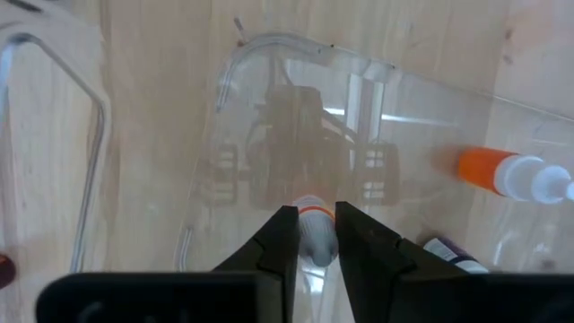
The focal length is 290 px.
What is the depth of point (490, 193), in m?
0.148
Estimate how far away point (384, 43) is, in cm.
13.8
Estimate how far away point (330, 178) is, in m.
0.148
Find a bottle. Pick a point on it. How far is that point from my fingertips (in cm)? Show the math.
Where the fingertips would meet: pixel (315, 212), depth ~ 10.9 cm
Bottle: pixel (513, 174), depth ~ 10.7 cm
Forward = object depth - fingertip depth = 10.7 - 10.9 = -0.2 cm
Right of the fingertips ~ 7.4 cm
Down from the fingertips ~ -1.4 cm
Straight-line distance = sqrt(forward**2 + right**2 + down**2) = sqrt((-0.2)**2 + 7.4**2 + (-1.4)**2) = 7.5 cm
